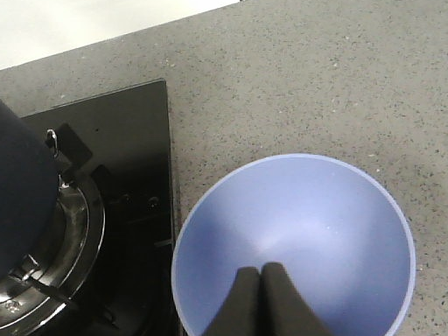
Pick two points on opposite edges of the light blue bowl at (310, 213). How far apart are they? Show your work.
True size ~ 15.0 cm
Edges: (178, 238), (415, 268)
Size in the image = sqrt((415 - 178)**2 + (268 - 238)**2) = 239 px
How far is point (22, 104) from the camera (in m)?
0.508
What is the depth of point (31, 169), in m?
0.309
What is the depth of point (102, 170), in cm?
42.6
